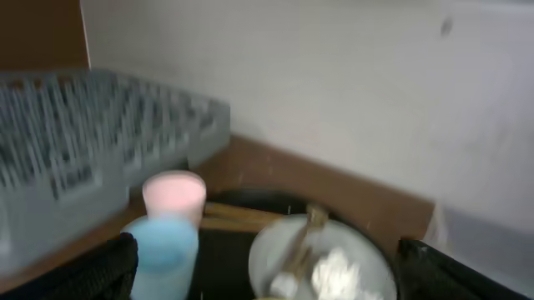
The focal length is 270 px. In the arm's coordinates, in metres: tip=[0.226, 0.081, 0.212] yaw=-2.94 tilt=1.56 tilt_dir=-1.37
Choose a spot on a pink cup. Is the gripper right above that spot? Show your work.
Pink cup: at (175, 188)
Spot straight below the gripper: below the picture
Gap right in the picture ≈ -0.105 m
Gap up in the picture ≈ 0.245 m
Picture right, in the arm's axes = (cos(yaw), sin(yaw)) = (cos(-2.94), sin(-2.94)) = (-0.980, -0.200)
Picture up, in the arm's axes = (-sin(yaw), cos(yaw)) = (0.200, -0.980)
Move = gap right * picture right + gap up * picture up = -0.105 * (-0.980, -0.200) + 0.245 * (0.200, -0.980) = (0.152, -0.219) m
Goal = tip + move = (0.226, 0.081) + (0.152, -0.219) = (0.378, -0.138) m
Distance to move = sqrt(0.152^2 + (-0.219)^2) = 0.267 m
Lined up (within 0.02 m)? 0.267 >= 0.02, so no
